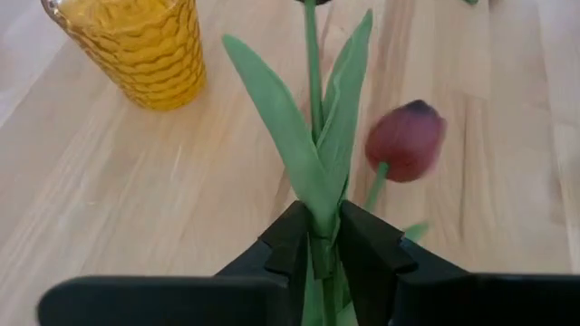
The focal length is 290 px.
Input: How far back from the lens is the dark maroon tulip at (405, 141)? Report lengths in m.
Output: 0.139 m.
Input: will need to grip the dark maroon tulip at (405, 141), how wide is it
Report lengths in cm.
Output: 3.4 cm.
